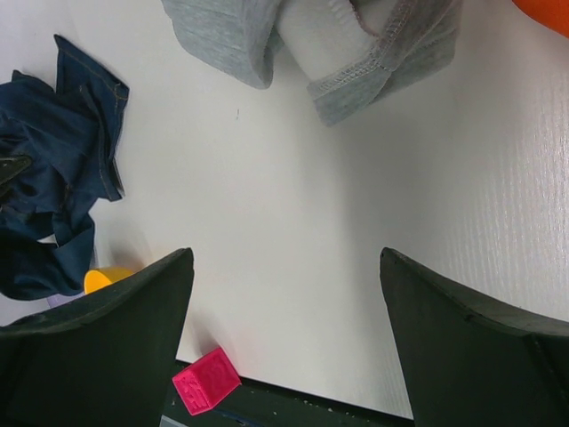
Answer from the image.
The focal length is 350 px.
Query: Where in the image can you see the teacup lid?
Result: I can't tell, because I don't see any teacup lid.
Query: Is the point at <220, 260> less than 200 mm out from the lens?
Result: nope
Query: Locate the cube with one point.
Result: <205, 382>
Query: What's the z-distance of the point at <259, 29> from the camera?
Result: 157 mm
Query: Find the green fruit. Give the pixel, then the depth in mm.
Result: I don't see the green fruit anywhere in the frame.
